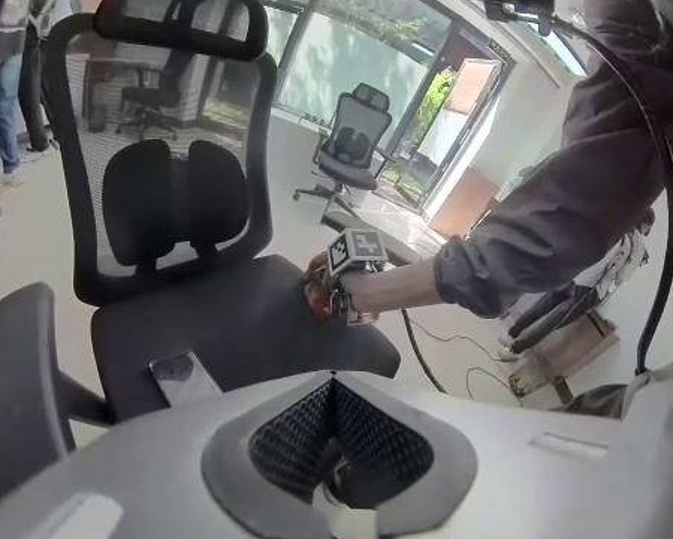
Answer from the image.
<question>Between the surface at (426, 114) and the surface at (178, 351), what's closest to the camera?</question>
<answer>The surface at (178, 351).</answer>
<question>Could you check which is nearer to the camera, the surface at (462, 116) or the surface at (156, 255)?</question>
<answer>The surface at (156, 255).</answer>
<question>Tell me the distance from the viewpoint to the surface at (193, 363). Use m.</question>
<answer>0.31 m.</answer>
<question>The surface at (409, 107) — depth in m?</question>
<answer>2.39 m.</answer>
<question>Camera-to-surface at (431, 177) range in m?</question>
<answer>3.21 m.</answer>
